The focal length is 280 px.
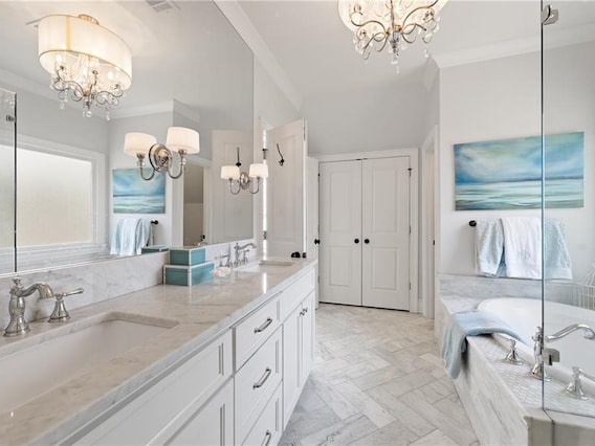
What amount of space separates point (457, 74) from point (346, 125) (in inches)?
54.6

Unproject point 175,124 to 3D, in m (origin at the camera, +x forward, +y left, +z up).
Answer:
(1.50, 0.65, 0.53)

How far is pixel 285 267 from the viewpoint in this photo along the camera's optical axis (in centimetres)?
205

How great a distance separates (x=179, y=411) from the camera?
0.71 metres

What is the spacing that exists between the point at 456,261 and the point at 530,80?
1744 mm

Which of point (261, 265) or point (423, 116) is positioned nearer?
point (261, 265)

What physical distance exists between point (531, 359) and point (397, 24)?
1.82 meters

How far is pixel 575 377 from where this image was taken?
3.79 ft

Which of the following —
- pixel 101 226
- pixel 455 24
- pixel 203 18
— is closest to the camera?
pixel 101 226

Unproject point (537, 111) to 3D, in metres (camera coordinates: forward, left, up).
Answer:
(2.56, -2.13, 0.99)

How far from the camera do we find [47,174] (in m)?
0.93

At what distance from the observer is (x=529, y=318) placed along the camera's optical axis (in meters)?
2.31

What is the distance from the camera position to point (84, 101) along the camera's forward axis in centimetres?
104

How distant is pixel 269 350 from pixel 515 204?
259cm

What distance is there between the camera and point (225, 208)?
2.07 m

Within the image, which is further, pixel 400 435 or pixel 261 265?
pixel 261 265

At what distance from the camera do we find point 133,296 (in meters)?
1.13

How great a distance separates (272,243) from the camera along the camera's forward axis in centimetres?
279

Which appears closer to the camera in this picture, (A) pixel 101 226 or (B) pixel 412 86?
(A) pixel 101 226

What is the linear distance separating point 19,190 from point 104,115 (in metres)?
0.43

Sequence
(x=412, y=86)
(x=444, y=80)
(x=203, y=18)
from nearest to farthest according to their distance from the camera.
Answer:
(x=203, y=18) < (x=444, y=80) < (x=412, y=86)

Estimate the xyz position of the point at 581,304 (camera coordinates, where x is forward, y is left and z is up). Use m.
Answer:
(1.44, -1.42, -0.41)

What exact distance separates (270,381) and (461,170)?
253cm
